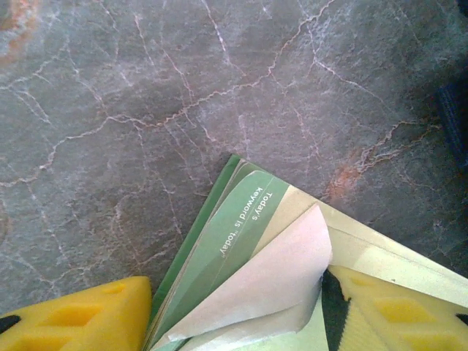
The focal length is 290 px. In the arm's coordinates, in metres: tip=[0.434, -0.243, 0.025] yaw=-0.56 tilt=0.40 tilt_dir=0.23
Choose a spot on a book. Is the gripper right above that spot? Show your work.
Book: at (241, 285)
Where the gripper would land: (234, 282)
Error right in the picture ~ 0.000 m
Error up in the picture ~ 0.004 m
Picture right, in the arm's axes = (cos(yaw), sin(yaw)) = (cos(-0.56), sin(-0.56)) = (0.847, -0.531)
Picture up, in the arm's axes = (-sin(yaw), cos(yaw)) = (0.531, 0.847)
Move = error right * picture right + error up * picture up = 0.000 * (0.847, -0.531) + 0.004 * (0.531, 0.847) = (0.002, 0.003) m
Target = tip + move = (0.434, -0.243) + (0.002, 0.003) = (0.436, -0.240) m
Distance to move = sqrt(0.002**2 + 0.003**2) = 0.004 m
Lined up (within 0.02 m)? 0.004 < 0.02, so yes
